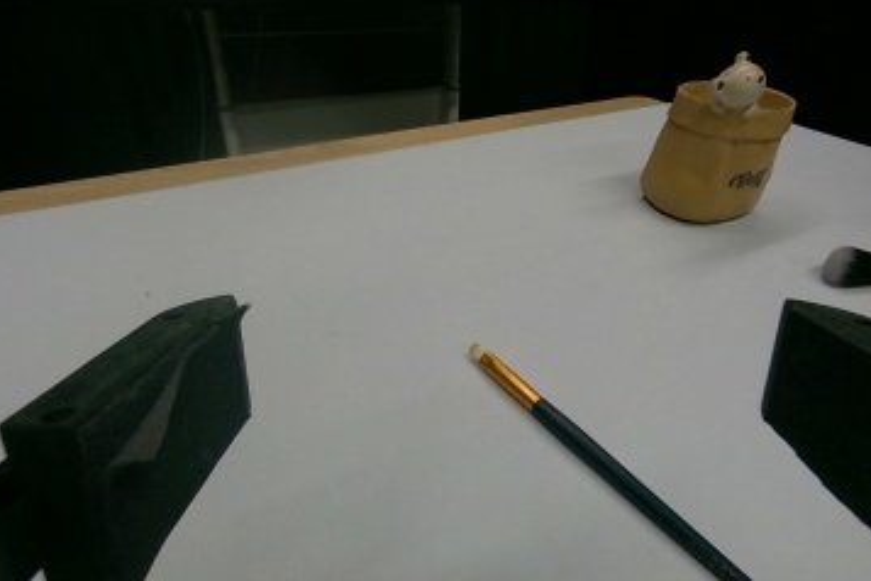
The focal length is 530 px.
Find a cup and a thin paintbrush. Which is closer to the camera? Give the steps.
Cup: at (716, 150), depth ≈ 33.3 cm
Thin paintbrush: at (513, 384), depth ≈ 22.3 cm
Comparison: 22.3 < 33.3
Closer to the camera: thin paintbrush
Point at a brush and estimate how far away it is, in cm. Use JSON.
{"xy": [855, 269], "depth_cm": 29.8}
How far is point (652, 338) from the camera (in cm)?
26.1
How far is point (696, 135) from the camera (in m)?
0.336
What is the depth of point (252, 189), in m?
0.383
